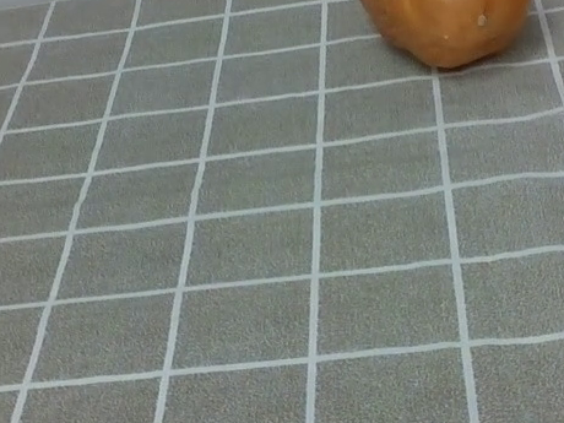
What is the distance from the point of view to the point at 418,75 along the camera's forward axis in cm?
45.6

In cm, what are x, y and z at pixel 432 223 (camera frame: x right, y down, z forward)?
(5.2, 0.4, 38.0)

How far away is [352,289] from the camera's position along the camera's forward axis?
360 mm

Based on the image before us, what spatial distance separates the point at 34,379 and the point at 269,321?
78 millimetres

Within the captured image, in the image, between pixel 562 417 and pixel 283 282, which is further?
pixel 283 282

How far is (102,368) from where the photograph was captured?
1.158ft

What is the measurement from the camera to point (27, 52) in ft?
1.775

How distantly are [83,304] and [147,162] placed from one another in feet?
0.270

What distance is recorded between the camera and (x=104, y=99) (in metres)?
0.490

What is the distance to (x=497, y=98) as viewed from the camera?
432 millimetres

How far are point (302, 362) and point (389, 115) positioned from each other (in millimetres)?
135

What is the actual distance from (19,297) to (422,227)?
14.4 cm

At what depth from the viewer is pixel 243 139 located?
444 mm

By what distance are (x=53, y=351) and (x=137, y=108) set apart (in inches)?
5.80

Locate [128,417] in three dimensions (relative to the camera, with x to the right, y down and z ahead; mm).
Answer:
(-47, 62, 333)

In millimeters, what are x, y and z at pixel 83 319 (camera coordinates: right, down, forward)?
(-67, 37, 374)

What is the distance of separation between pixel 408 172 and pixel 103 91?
161 millimetres

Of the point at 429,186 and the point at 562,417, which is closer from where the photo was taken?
the point at 562,417

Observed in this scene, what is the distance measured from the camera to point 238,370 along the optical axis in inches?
13.40

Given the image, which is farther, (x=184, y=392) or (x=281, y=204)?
(x=281, y=204)

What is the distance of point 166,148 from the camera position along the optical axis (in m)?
0.448
